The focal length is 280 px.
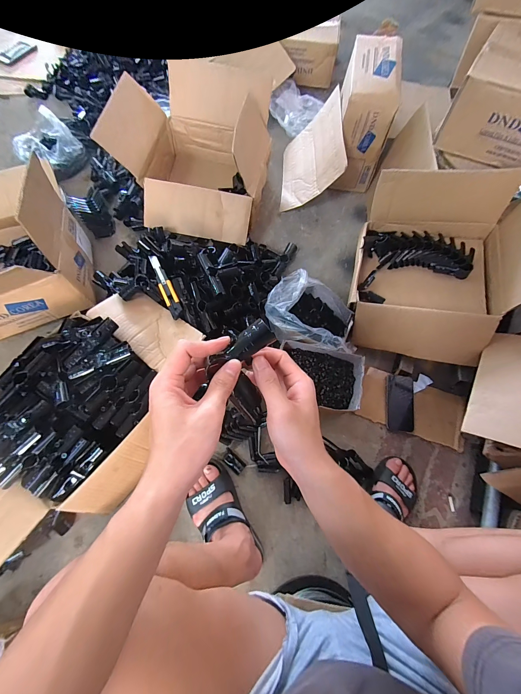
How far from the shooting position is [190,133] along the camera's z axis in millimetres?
931

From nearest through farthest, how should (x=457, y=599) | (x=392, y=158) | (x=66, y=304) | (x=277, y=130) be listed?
(x=457, y=599)
(x=66, y=304)
(x=392, y=158)
(x=277, y=130)

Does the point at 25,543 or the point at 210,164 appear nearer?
the point at 25,543

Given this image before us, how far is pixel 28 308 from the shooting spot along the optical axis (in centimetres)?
67.9

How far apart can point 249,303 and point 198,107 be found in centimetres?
69.2

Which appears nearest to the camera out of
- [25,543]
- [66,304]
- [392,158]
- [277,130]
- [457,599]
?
[457,599]

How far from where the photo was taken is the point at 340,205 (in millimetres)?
994

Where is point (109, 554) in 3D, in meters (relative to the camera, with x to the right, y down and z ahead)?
(-0.111, 0.153, 0.204)

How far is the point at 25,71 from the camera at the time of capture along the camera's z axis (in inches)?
45.05

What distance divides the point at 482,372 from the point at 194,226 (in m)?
0.834

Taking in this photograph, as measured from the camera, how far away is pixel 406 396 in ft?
2.404

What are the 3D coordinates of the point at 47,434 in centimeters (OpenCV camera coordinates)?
(-40.4, 16.6, 52.5)

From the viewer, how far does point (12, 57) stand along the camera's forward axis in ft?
3.807

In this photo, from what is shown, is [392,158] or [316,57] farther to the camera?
[316,57]

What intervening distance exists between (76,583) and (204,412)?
0.486ft

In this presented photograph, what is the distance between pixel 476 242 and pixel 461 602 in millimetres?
798

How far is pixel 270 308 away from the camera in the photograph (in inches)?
27.72

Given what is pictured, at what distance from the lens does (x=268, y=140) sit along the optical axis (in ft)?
2.923

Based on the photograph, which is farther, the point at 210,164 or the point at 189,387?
the point at 210,164

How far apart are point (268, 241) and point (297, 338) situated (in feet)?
1.289

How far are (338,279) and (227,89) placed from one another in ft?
2.194

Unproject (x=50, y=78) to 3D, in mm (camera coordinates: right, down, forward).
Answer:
(-837, -1072, 1106)

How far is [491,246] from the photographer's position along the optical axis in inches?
28.58
